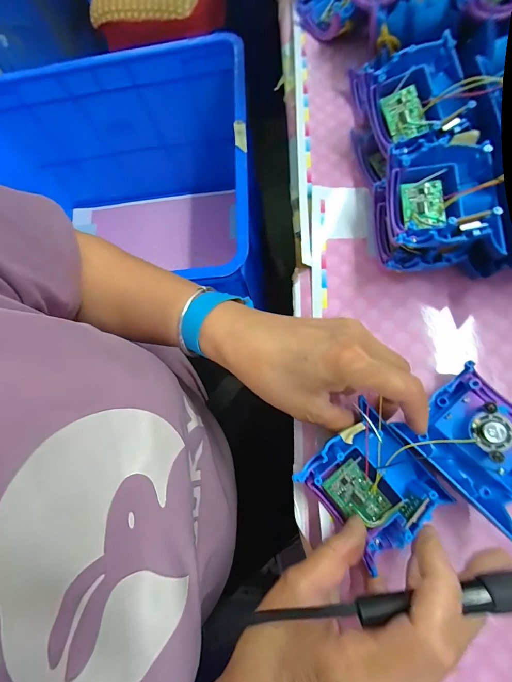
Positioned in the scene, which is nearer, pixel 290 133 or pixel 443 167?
pixel 443 167

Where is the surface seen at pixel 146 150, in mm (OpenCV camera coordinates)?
(-264, -459, 779)

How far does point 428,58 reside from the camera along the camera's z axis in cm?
26.9

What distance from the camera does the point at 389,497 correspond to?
23.7 cm

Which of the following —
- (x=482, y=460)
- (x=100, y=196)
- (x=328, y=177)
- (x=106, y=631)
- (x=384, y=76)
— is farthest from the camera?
(x=100, y=196)

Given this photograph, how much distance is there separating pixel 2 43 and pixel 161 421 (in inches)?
68.98

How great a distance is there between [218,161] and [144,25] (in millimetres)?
407

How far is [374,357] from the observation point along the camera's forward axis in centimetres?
20.5

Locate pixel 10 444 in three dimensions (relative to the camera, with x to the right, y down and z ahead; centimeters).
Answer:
(-11.9, 5.0, 15.7)

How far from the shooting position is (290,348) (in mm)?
215

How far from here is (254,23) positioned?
2.461 feet

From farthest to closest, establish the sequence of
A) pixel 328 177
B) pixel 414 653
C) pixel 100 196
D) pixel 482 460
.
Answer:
pixel 100 196, pixel 328 177, pixel 482 460, pixel 414 653

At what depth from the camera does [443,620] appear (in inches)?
5.53

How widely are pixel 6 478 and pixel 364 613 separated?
0.18 metres

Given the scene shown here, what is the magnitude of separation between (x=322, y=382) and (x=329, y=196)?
0.666 ft

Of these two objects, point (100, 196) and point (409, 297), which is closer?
point (409, 297)

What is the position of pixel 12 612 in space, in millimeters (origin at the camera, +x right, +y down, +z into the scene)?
(-101, 112, 133)

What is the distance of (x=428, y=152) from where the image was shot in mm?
250

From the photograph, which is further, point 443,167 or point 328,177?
point 328,177

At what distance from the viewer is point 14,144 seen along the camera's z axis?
0.74 meters

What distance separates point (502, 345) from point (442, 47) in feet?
1.77

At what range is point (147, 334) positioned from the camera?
0.930 ft

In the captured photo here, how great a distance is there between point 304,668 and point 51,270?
0.961ft
